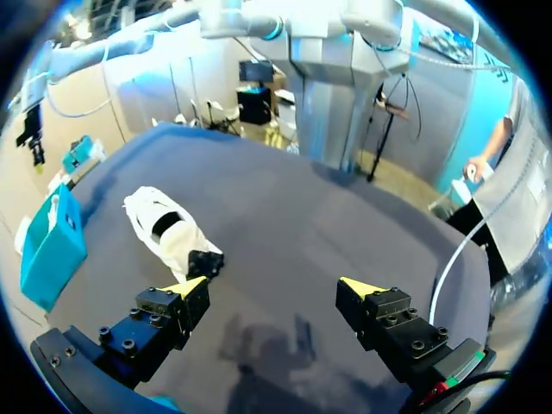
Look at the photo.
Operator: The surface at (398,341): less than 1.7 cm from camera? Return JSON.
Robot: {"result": false}
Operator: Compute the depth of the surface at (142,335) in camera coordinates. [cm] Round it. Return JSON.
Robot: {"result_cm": 4}
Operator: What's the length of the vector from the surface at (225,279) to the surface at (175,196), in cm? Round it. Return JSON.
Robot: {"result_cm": 27}
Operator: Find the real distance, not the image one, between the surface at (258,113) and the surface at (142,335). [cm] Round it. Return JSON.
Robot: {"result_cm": 277}
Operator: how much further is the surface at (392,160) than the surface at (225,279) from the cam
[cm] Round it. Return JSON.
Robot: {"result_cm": 160}
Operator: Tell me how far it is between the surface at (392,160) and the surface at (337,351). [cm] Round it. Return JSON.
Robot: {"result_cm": 234}
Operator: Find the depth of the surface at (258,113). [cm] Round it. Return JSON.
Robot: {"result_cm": 238}
